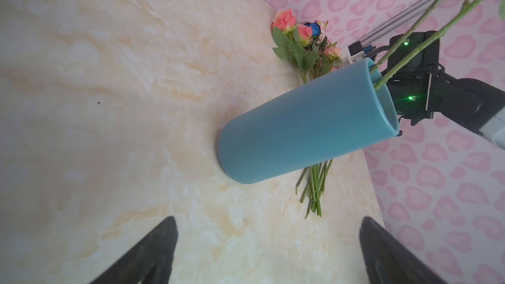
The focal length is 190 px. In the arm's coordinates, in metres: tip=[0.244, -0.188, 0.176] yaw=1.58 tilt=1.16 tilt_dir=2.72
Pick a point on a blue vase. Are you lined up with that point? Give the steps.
Blue vase: pixel (331, 117)
Spot straight below the gripper: (150, 234)
Gap right in the image ≈ 0.073 m
Gap up in the image ≈ 0.083 m
Image right, in the arm's axes = (cos(yaw), sin(yaw)) = (cos(1.58), sin(1.58)) = (-0.009, 1.000)
Image up, in the arm's axes = (-sin(yaw), cos(yaw)) = (-1.000, -0.009)
Move = gap right * image right + gap up * image up = 0.073 * (-0.009, 1.000) + 0.083 * (-1.000, -0.009) = (-0.084, 0.072) m
Target = tip + move = (0.244, -0.188) + (-0.084, 0.072) = (0.160, -0.116) m
Distance to move = sqrt((-0.084)^2 + 0.072^2) = 0.111 m
Lined up (within 0.02 m)? 0.111 >= 0.02, so no
